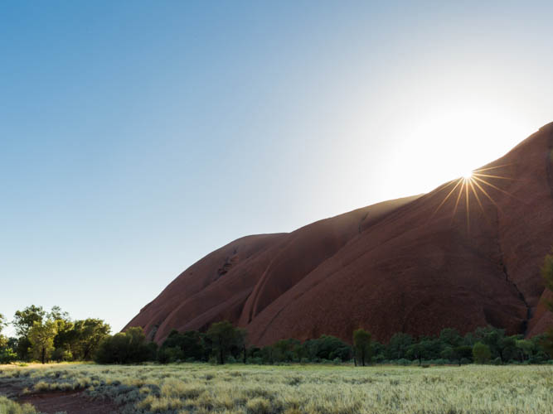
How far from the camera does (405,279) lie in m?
65.1

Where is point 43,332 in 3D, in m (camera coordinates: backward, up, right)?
(-56.73, -19.18, -35.49)

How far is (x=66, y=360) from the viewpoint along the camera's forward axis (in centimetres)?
6454

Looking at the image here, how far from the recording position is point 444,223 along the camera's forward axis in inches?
2933

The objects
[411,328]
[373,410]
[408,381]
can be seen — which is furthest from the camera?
[411,328]

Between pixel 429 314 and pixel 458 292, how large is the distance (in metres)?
6.25

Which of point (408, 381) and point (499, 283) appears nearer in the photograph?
point (408, 381)

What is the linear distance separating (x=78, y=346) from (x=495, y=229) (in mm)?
82312

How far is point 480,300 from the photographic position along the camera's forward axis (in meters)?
57.2

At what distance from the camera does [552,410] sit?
25.6ft

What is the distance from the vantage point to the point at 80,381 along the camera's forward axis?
2065 centimetres

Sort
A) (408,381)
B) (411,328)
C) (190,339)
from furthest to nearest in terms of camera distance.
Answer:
(190,339), (411,328), (408,381)

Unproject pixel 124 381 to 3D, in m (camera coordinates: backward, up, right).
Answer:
(-19.52, -9.21, -7.99)

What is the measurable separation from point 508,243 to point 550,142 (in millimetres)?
26849

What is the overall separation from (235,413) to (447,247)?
67692 millimetres

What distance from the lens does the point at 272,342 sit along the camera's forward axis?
7346 centimetres

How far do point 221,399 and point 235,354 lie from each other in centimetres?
5597

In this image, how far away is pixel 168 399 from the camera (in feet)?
41.5

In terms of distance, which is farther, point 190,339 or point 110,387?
point 190,339

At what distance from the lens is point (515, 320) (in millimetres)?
53350

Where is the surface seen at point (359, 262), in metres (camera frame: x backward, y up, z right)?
(-78.31, -11.85, 17.84)

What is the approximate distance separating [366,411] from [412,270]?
204 ft

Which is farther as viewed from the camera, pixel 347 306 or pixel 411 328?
pixel 347 306
